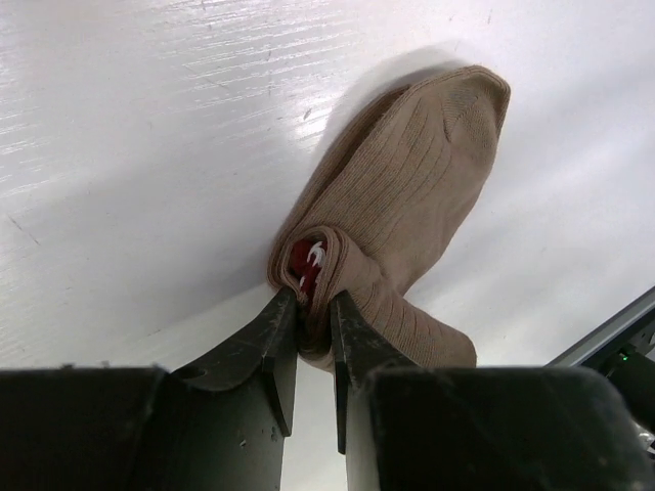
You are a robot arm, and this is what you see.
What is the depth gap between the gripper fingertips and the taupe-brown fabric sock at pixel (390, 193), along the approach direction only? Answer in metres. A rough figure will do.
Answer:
0.03 metres from the fingertips.
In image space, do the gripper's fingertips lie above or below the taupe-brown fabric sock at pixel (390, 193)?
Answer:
In the image, the gripper's fingertips are below the taupe-brown fabric sock at pixel (390, 193).
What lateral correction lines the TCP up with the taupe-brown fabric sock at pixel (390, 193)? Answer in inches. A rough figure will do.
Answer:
1 inch to the right to line up with the taupe-brown fabric sock at pixel (390, 193).
